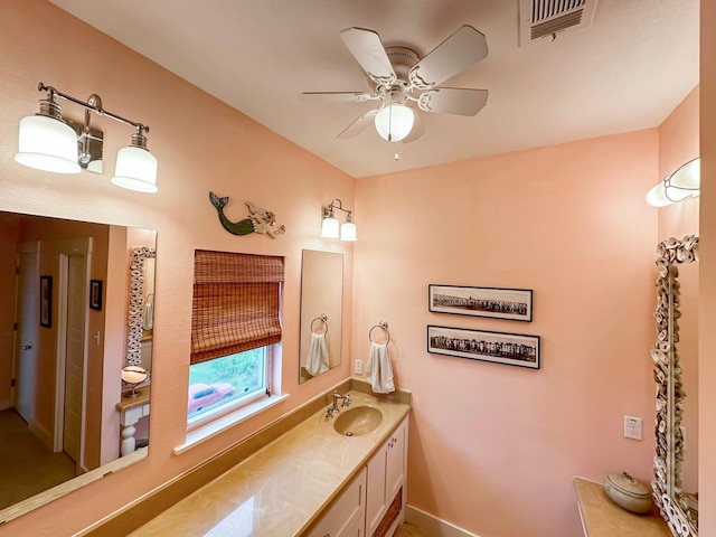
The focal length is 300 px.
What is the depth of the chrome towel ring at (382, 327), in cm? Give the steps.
Edges: (386, 321), (386, 344)
Real size ~ 18.9 cm
Size in pixels = 344 - 321 = 23 px
Depth = focal length * real size / size in pixels = 300 * 18.9 / 23 = 246.5 cm
